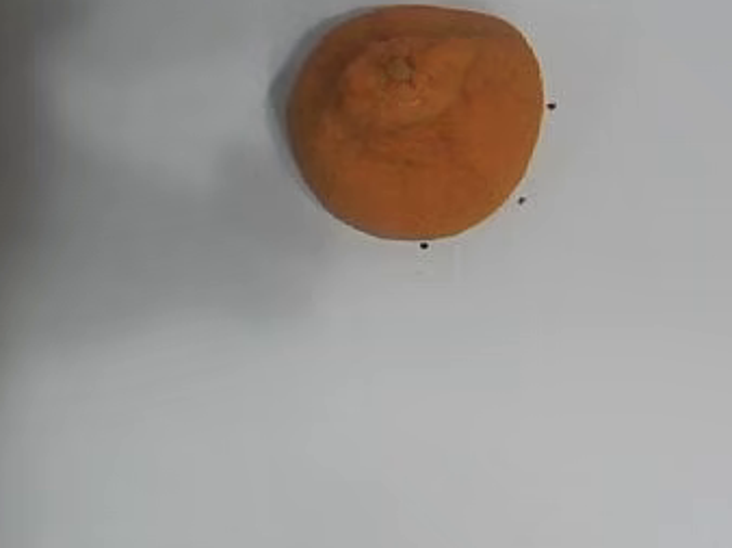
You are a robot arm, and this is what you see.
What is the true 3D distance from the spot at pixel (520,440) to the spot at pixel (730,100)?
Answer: A straight line from the spot at pixel (520,440) to the spot at pixel (730,100) would be 12.3 cm long.
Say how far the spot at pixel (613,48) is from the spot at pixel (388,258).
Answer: The distance separating the spot at pixel (613,48) and the spot at pixel (388,258) is roughly 9.5 cm.
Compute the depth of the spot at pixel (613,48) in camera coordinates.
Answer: The depth of the spot at pixel (613,48) is 34.1 cm.
